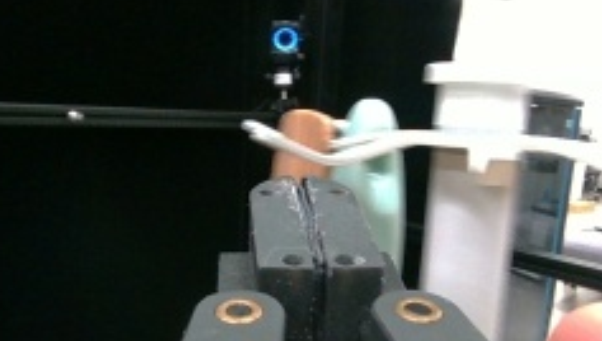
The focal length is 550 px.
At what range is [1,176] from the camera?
101.5 cm

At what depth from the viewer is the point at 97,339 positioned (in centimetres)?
119.3

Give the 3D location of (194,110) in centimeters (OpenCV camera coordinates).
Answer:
(-25.0, -13.8, 128.4)

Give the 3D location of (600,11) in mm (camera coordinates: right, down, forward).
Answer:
(2129, -1125, 4148)

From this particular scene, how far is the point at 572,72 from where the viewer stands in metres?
4.27

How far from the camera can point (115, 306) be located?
1.21 metres

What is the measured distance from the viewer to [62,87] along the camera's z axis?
1061 mm

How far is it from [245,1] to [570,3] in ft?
12.05

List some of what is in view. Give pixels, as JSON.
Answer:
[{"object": "whisk handle", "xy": [303, 133]}]

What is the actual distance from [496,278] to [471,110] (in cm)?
4.0

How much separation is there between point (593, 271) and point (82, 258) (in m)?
1.01

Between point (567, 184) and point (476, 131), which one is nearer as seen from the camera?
point (476, 131)

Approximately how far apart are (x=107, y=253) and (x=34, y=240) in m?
0.16

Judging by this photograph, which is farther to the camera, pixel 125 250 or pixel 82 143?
pixel 125 250

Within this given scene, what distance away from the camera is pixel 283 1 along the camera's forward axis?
4.661 ft

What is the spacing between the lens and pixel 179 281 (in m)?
1.31

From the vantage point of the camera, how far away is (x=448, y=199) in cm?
13.1
